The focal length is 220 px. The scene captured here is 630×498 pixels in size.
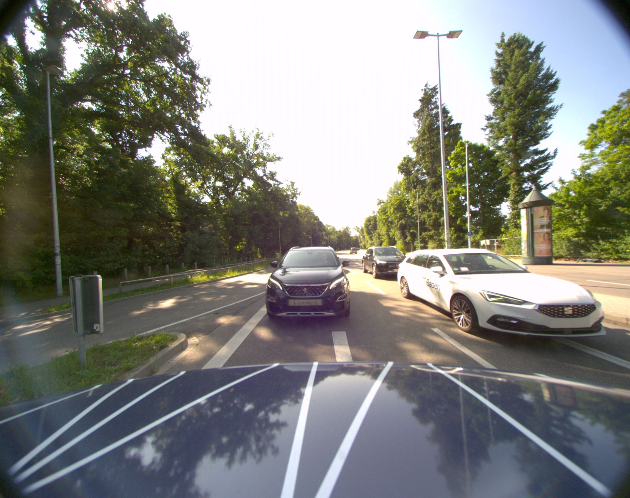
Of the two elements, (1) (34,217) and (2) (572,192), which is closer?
(1) (34,217)

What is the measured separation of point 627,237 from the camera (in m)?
14.1

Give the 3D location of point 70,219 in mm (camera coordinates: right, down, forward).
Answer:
(-12629, -1644, 11372)

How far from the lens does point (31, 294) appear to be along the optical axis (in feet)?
32.8

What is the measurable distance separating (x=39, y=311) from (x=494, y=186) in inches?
1566

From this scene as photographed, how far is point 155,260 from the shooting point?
17.5m

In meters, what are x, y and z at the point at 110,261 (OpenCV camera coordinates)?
(-12.37, 0.57, 13.28)

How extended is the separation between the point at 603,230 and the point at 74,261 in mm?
32428

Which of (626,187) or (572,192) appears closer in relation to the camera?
(626,187)

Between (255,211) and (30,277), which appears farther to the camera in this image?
(255,211)

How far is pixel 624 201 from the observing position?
45.5 feet

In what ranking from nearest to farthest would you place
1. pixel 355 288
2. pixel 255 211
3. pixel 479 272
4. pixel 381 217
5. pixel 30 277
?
pixel 479 272 < pixel 355 288 < pixel 30 277 < pixel 255 211 < pixel 381 217

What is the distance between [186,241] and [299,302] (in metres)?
19.6

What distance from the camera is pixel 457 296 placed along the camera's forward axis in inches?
156

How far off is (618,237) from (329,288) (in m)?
22.2

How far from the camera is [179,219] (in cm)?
2102

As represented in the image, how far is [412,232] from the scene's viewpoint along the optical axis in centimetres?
4793

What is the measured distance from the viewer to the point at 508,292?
3.46 m

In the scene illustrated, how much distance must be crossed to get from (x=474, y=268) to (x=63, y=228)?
737 inches

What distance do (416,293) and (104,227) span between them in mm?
17978

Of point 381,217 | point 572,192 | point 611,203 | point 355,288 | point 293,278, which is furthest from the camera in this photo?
point 381,217

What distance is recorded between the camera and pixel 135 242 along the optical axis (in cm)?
2134

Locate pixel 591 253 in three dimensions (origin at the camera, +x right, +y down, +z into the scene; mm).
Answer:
(19864, 163, 15948)
